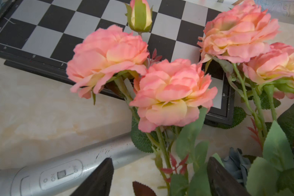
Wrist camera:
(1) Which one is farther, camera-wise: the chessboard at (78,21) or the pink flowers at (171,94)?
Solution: the chessboard
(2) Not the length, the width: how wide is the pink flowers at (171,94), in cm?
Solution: 6.1 centimeters
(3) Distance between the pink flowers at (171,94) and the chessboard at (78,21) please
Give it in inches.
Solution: 6.6 inches
